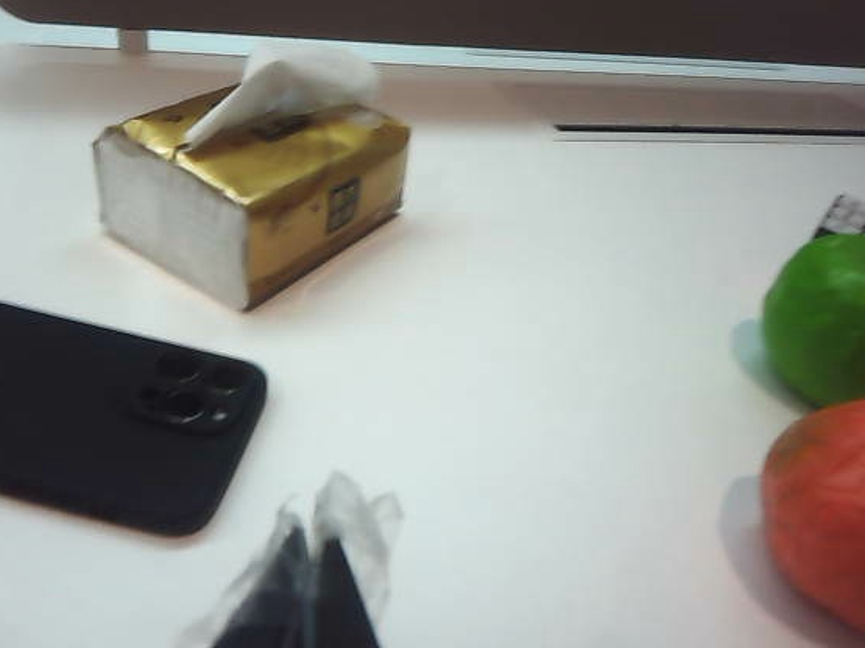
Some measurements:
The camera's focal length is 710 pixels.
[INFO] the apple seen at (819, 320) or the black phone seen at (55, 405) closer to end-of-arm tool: The black phone
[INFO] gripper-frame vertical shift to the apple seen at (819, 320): 8.5 cm down
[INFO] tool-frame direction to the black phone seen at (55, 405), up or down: Down
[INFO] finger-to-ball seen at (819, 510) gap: 19.2 cm
